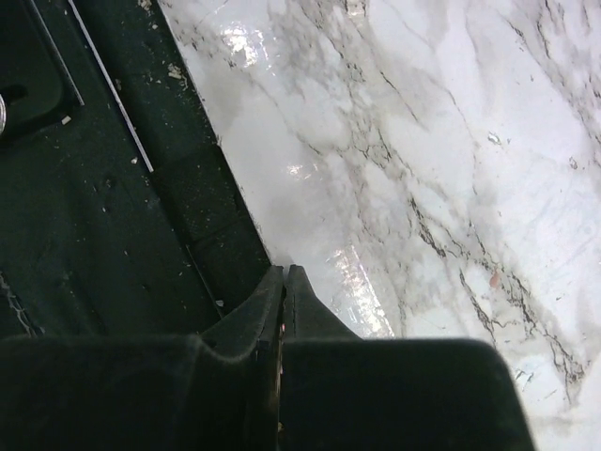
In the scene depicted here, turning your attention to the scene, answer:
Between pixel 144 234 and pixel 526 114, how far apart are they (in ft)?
0.578

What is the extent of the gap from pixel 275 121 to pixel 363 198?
0.159ft

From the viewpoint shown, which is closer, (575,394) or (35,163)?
(35,163)

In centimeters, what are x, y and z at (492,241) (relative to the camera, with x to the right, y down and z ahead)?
(8.7, 0.6, 16.8)

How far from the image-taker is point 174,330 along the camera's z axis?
0.480 feet

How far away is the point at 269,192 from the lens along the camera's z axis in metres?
0.150

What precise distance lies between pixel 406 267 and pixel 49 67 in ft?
0.521

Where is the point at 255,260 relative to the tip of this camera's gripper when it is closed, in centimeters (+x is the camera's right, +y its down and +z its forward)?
(-1.3, -0.6, 0.4)

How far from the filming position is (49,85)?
0.132 meters

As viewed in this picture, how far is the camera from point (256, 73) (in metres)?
0.147

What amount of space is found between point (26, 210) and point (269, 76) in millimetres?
104

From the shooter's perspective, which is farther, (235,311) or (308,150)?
(308,150)

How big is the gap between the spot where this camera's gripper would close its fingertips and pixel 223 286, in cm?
2.7

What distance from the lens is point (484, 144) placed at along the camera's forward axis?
16.6 cm

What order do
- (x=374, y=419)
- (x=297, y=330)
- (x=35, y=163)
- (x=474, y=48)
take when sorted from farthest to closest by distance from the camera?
1. (x=474, y=48)
2. (x=35, y=163)
3. (x=297, y=330)
4. (x=374, y=419)

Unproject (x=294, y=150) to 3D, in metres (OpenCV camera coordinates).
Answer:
(-0.004, -0.031, 0.151)

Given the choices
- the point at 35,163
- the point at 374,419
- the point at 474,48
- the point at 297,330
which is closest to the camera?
the point at 374,419

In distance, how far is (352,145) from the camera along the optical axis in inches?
6.10

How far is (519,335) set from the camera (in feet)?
0.565

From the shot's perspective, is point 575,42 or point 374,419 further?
point 575,42

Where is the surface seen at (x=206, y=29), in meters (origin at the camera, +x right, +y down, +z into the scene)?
(-0.038, -0.077, 0.143)

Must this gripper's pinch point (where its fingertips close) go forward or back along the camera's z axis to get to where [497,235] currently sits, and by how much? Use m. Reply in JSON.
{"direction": "forward", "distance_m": 0.019}

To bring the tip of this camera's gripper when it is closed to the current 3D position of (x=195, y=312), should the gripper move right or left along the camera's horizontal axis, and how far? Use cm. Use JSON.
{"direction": "left", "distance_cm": 3.7}

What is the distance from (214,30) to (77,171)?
0.076m

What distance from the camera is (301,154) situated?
151 mm

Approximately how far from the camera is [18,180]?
0.132 metres

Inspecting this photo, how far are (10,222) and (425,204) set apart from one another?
0.163 metres
